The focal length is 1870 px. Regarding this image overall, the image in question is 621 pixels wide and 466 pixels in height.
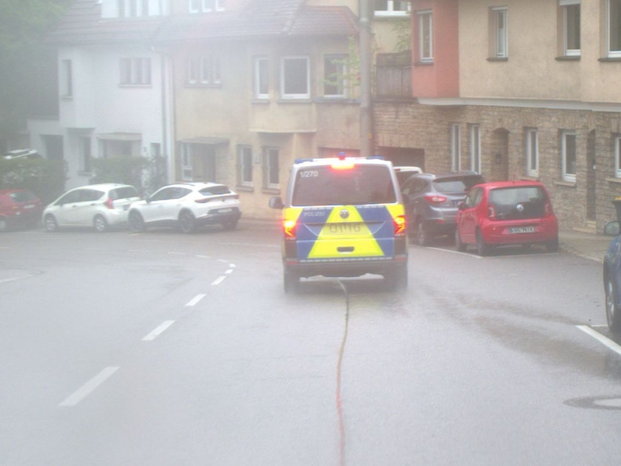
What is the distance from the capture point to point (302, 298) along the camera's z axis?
26004 millimetres

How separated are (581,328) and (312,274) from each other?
7446 millimetres

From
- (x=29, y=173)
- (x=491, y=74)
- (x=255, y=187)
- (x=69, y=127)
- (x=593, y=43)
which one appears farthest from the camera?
(x=69, y=127)

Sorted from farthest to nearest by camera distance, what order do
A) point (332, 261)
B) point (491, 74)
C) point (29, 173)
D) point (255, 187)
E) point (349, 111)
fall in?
point (29, 173), point (255, 187), point (349, 111), point (491, 74), point (332, 261)

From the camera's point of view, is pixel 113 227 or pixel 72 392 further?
pixel 113 227

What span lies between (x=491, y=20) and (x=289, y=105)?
36.6ft

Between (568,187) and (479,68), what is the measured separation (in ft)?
19.8

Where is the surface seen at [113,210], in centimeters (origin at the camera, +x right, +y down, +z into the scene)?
(-641, -73, 6098)

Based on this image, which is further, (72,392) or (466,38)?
(466,38)

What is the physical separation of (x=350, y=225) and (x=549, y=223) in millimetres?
11883

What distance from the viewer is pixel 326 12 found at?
5793 cm

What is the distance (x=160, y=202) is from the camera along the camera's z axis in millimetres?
58956

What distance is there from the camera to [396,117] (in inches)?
2172

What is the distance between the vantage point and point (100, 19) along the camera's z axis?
70544 millimetres

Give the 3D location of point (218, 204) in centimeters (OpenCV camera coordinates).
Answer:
(-280, -85, 5690)

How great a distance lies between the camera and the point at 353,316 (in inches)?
882

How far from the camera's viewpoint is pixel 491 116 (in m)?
49.6

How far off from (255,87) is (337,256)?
34881 millimetres

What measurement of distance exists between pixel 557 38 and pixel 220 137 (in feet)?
65.7

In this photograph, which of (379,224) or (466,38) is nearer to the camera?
(379,224)

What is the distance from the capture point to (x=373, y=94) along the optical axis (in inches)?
2263

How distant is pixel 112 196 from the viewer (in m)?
61.2

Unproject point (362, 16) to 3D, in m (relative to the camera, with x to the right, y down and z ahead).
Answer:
(1.62, -6.75, 58.86)
